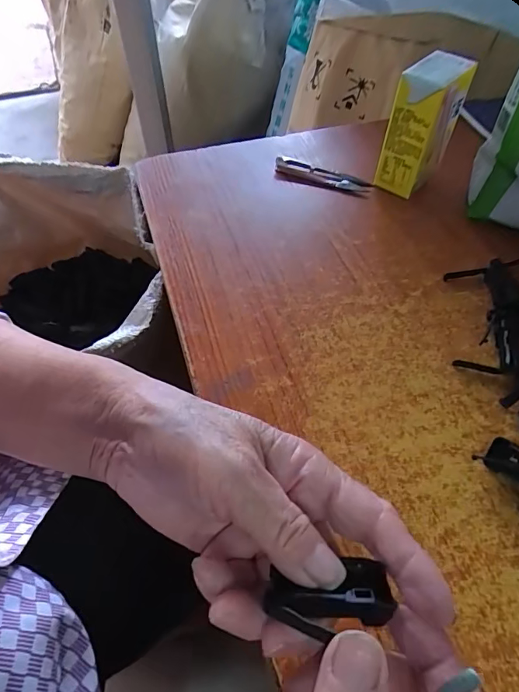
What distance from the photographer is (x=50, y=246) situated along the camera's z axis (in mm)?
608

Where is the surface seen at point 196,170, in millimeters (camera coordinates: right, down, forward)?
(-67, -186, 462)

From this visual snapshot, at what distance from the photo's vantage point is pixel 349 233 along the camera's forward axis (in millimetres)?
410

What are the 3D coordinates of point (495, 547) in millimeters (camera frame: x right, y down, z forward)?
(137, 117, 253)

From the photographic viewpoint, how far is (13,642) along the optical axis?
25.5 cm

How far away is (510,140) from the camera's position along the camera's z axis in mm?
362

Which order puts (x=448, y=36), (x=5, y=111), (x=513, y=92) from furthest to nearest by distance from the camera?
(x=5, y=111), (x=448, y=36), (x=513, y=92)

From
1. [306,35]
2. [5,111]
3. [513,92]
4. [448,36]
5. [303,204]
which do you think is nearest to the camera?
[513,92]

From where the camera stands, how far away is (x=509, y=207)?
386mm

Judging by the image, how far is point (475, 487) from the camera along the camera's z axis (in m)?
0.27

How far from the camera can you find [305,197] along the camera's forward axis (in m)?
0.45

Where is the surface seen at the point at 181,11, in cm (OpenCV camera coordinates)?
(-19.2, -82.3, 107.0)

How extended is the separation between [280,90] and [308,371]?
0.89m

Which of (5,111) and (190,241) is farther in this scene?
(5,111)

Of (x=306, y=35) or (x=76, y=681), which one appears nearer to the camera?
(x=76, y=681)

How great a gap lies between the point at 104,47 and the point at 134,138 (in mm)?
217

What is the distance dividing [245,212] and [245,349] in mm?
163

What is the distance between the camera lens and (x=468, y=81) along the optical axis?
1.222ft

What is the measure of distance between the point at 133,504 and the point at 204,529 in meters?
0.04

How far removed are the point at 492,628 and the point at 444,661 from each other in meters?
0.10

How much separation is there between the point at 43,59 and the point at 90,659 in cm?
225.7

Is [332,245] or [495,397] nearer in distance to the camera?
[495,397]

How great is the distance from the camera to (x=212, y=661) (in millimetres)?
682
